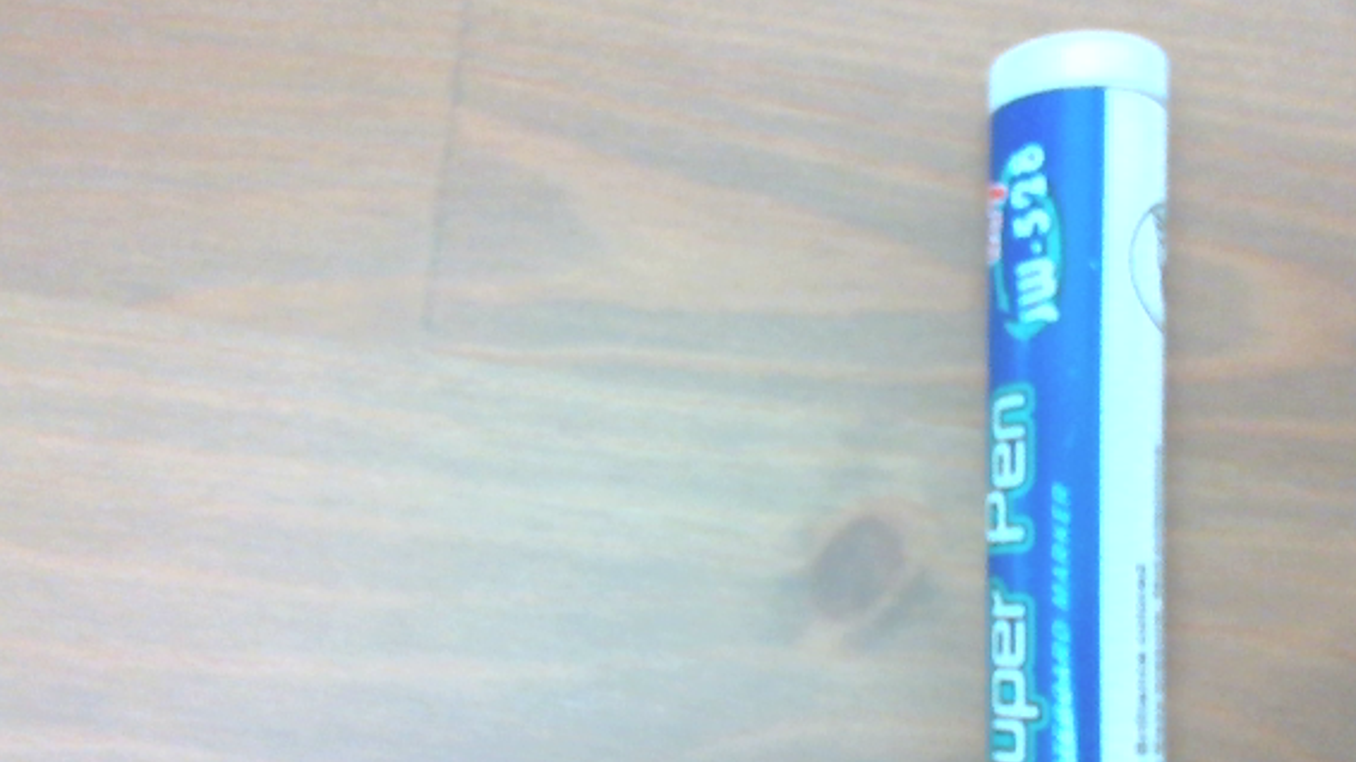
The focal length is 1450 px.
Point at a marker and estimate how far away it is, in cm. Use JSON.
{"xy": [1074, 578], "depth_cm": 13.4}
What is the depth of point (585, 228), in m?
0.15
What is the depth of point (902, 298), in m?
0.15
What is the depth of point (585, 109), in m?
0.15
